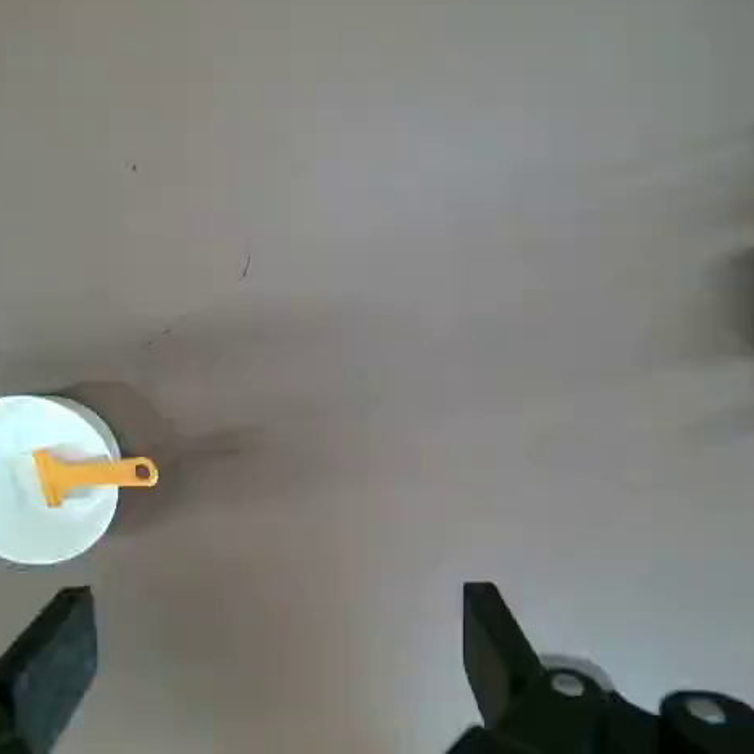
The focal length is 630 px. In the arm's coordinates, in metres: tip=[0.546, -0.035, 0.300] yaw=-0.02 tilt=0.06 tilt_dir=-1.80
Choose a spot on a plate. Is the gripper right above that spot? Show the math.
Plate: at (7, 506)
Spot straight below the gripper: (313, 372)
Error right in the image ~ -0.221 m
Error up in the image ~ -0.092 m
Image right, in the arm's axes = (cos(yaw), sin(yaw)) = (cos(-0.02), sin(-0.02)) = (1.000, -0.020)
Image up, in the arm's axes = (-sin(yaw), cos(yaw)) = (0.020, 1.000)
Move = error right * image right + error up * image up = -0.221 * (1.000, -0.020) + (-0.092) * (0.020, 1.000) = (-0.223, -0.088) m
Target = tip + move = (0.546, -0.035) + (-0.223, -0.088) = (0.323, -0.123) m
Length of the move = sqrt((-0.223)**2 + (-0.088)**2) = 0.240 m
Lined up (within 0.02 m)? 0.240 >= 0.02, so no
